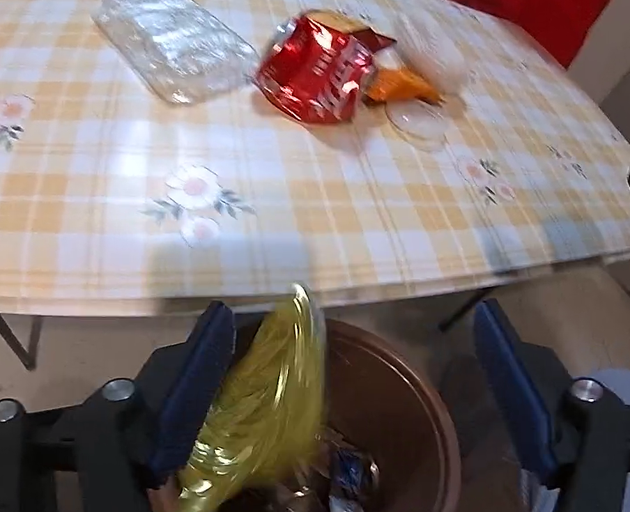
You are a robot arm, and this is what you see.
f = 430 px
Input: Is the brown bin @ (424,434) at a shallower depth than the spot at pixel (628,1)? Answer in JSON.
Output: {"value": true}
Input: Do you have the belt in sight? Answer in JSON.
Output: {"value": false}
